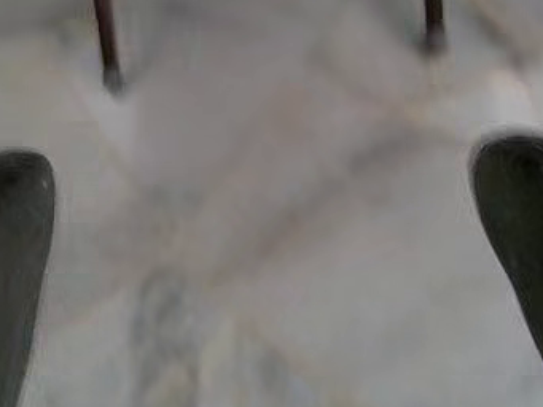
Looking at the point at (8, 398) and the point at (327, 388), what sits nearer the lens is the point at (8, 398).
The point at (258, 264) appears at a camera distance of 74 centimetres.
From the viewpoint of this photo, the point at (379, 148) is 78 centimetres away.
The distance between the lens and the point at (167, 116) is 82 centimetres.
